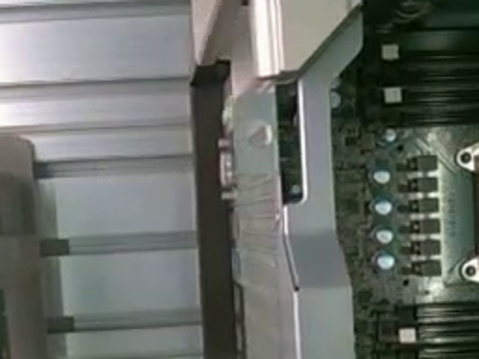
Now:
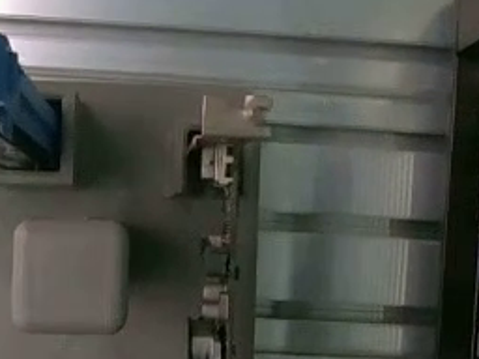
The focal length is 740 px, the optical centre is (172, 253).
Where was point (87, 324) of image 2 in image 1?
out of view
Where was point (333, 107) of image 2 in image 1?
[96, 141]
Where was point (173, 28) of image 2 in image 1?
out of view
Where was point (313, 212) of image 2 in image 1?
[89, 235]
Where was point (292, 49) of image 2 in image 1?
[54, 95]
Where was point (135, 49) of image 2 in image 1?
out of view
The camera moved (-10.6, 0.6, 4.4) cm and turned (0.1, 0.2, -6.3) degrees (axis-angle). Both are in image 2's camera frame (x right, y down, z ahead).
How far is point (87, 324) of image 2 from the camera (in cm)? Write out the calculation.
Same point in image 1: out of view, so can't triangulate
Depth ≈ 18.6 cm
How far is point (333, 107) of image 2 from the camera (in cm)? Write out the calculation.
Same point in image 1: (96, 141)
Lens distortion: small
Without the rotation = (96, 141) rotated by (-0.1, -0.2, 6.3) degrees = (106, 134)
Shift in x = 106 - 333 = -227 px
Pixels from centre = 106 - 172 = -66 px
Depth = (focal length × move right - pixels from centre × move ahead) / shift = (740 × (-10.6) - (-66) × 4.4) / (-227) = (-7844 - (-290.4)) / (-227) = -7553.6 / (-227) = 33.3 cm
